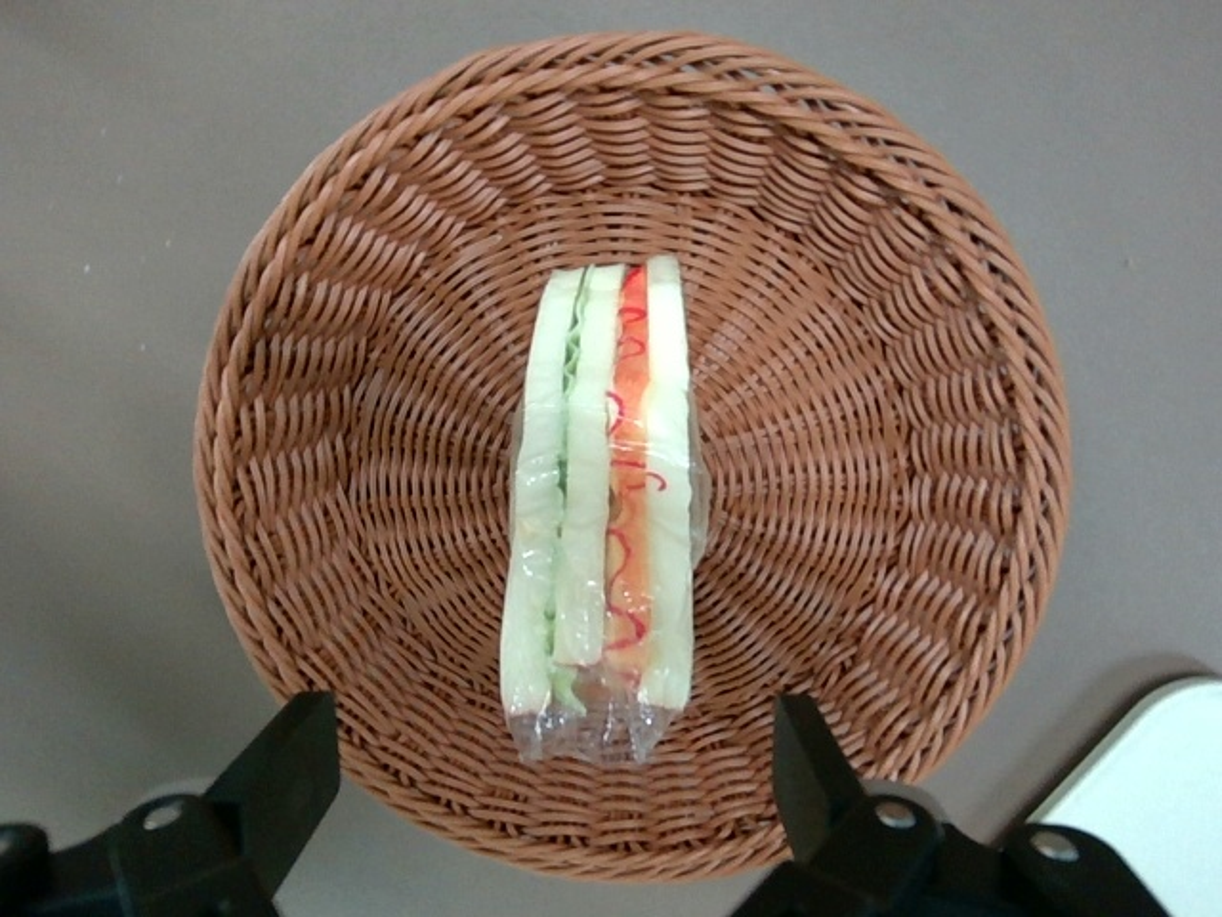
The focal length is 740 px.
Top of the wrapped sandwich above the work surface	13 centimetres
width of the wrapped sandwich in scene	5 centimetres
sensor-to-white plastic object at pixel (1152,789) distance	32 centimetres
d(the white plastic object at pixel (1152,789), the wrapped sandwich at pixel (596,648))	29 centimetres
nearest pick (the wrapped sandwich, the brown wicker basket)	the wrapped sandwich
